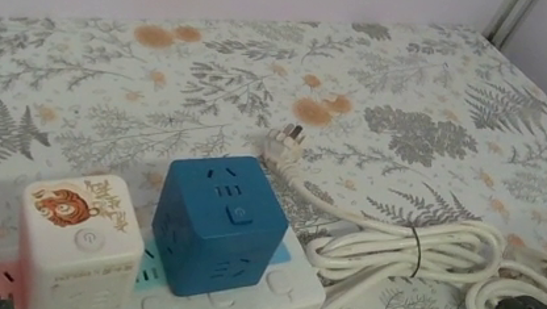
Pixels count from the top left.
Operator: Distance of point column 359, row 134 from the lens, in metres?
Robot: 0.570 metres
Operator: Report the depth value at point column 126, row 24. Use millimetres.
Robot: 580 millimetres
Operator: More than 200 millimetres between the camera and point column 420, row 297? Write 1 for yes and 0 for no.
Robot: 1
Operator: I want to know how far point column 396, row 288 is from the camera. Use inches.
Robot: 17.5 inches
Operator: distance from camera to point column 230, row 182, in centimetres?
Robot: 34.1 centimetres
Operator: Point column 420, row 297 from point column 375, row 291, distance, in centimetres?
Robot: 3.7 centimetres
